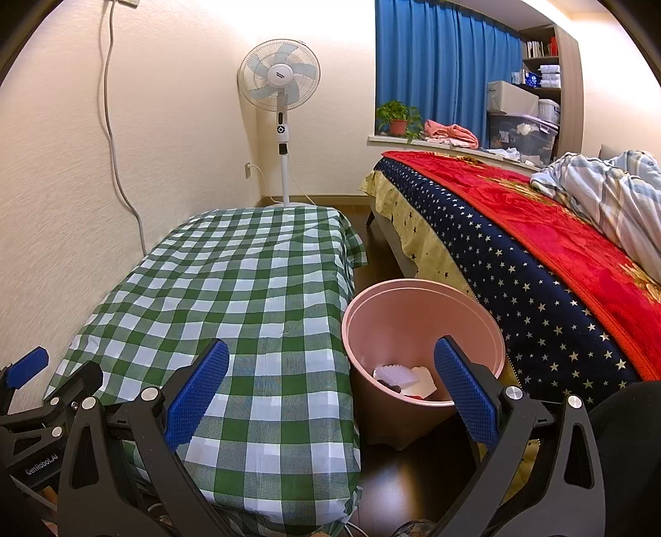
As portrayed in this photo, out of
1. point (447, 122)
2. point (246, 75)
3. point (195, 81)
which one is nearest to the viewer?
point (195, 81)

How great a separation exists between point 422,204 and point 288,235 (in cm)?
35.1

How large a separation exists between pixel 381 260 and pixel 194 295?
92.4 centimetres

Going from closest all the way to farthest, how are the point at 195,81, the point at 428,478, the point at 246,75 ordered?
1. the point at 428,478
2. the point at 195,81
3. the point at 246,75

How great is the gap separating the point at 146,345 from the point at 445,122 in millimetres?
2588

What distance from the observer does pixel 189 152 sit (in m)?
0.68

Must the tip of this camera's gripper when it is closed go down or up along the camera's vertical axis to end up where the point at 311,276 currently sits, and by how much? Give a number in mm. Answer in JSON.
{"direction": "up", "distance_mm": 28}

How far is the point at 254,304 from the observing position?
0.37 meters

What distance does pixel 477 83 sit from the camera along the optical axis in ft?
5.36

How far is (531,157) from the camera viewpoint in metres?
1.54

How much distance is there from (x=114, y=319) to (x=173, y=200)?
46.2 centimetres

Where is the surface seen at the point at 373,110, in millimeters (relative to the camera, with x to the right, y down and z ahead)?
(286, -1053, 1404)

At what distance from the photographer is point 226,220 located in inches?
25.90

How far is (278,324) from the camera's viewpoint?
332 mm

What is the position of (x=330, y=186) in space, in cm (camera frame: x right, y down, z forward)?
(0.2, -58.5, 167.3)

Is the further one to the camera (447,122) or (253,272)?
(447,122)

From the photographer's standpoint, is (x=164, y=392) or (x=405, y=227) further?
(x=405, y=227)

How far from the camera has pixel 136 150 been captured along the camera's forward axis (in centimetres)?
42.2

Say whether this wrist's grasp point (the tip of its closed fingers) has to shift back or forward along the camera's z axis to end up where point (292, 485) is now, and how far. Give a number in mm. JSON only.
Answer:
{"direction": "forward", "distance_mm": 28}

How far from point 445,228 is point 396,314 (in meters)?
0.21

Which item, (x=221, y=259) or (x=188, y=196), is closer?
(x=221, y=259)

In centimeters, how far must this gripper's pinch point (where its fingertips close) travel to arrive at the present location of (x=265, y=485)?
15.9

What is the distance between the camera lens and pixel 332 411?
0.23 metres

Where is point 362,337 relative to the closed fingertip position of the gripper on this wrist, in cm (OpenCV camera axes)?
(5.6, 7.7, 29.5)

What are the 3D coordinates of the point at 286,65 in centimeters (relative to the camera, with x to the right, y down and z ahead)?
(-22.0, -103.2, 94.7)

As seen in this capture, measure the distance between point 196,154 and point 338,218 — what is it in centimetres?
57.2

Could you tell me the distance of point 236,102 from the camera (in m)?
1.04
